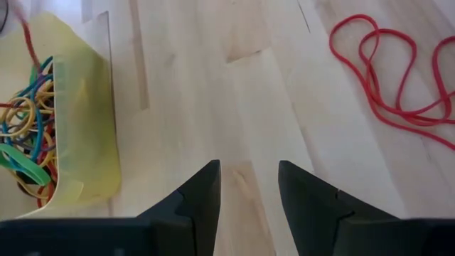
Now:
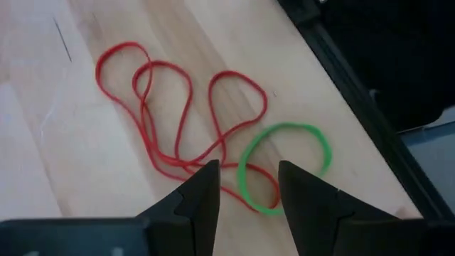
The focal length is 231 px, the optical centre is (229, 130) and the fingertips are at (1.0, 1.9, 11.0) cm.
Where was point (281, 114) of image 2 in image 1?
out of view
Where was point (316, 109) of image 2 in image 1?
out of view
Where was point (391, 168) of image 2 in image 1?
out of view
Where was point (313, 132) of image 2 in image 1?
out of view
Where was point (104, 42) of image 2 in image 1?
[335, 17]
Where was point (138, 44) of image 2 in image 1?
[366, 16]
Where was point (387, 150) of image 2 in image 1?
out of view
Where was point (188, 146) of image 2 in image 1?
[409, 101]
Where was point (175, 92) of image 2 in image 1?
[397, 56]
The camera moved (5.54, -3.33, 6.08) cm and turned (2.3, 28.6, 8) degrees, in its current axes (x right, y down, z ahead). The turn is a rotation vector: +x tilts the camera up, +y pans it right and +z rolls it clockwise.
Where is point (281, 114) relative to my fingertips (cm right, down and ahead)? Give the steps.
Same point in image 1: out of view, so can't triangulate
Depth ~ 15.4 cm
Right of the camera = (x - centre x) * depth / focal length = (281 - 229) * 15.4 / 231 = 3.5 cm
Down from the camera = (y - centre y) * depth / focal length = (114 - 130) * 15.4 / 231 = -1.1 cm
Offset = (right, down, depth) - fingertips = (3.5, -1.1, 15.4) - (1.0, 1.9, 11.0) = (2.5, -3.0, 4.4) cm
If I closed now, would that point be between the fingertips? no
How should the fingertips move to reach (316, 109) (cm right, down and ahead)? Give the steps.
Same point in image 1: out of view, so can't triangulate
Depth ~ 15.8 cm
Right of the camera = (x - centre x) * depth / focal length = (316 - 229) * 15.8 / 231 = 6.0 cm
Down from the camera = (y - centre y) * depth / focal length = (109 - 130) * 15.8 / 231 = -1.4 cm
Offset = (right, down, depth) - fingertips = (6.0, -1.4, 15.8) - (1.0, 1.9, 11.0) = (5.0, -3.3, 4.8) cm
If I closed now, would that point be between the fingertips? no
